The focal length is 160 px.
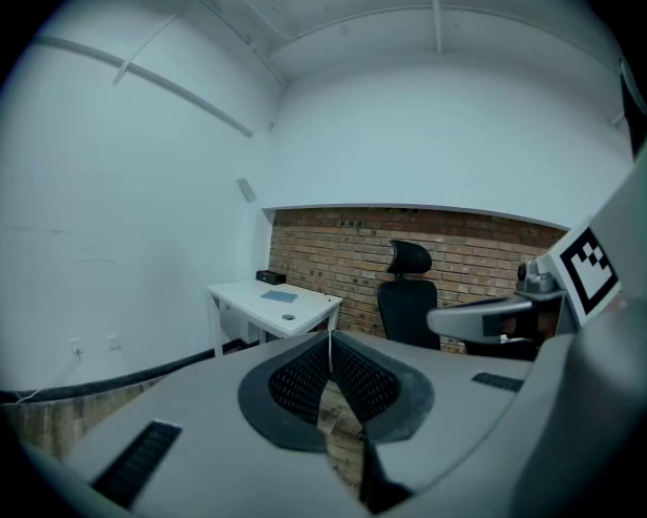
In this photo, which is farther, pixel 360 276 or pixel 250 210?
pixel 250 210

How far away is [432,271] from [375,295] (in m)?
0.411

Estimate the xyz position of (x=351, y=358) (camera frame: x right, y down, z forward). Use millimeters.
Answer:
(15, 56, 81)

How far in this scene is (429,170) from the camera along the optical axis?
776mm

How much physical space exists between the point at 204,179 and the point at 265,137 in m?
0.800

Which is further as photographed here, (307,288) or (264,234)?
(264,234)

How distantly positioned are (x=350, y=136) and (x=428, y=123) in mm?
565

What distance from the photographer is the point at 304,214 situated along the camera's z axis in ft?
4.450

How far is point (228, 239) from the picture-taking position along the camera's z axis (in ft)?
4.243

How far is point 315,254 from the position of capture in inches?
51.03

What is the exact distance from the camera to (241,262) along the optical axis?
1.404m

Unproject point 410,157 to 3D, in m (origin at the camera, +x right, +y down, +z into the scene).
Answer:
(0.546, -0.643, 0.821)

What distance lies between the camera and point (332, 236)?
1231mm

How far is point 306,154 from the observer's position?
117.7cm

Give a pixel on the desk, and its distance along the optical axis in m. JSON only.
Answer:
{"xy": [241, 295], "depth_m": 0.950}

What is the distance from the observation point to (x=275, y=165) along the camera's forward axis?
133.2cm

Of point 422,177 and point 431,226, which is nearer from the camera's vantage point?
point 422,177

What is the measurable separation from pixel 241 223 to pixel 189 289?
2.393 ft
